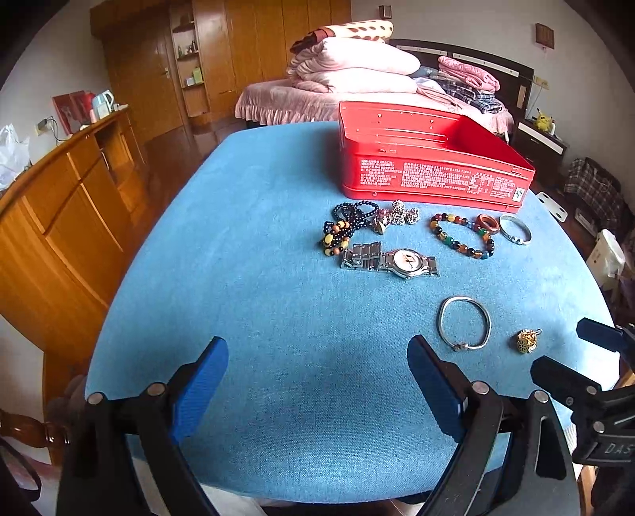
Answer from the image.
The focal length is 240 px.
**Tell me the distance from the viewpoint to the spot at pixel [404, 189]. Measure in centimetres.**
23.8 cm

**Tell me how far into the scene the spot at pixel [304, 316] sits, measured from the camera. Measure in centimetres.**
16.8 cm

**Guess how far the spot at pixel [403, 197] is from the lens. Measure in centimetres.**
24.5 cm

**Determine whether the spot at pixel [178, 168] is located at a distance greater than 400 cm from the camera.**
no

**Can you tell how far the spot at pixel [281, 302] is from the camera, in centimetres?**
17.6 cm

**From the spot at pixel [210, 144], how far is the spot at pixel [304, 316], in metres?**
2.550 m

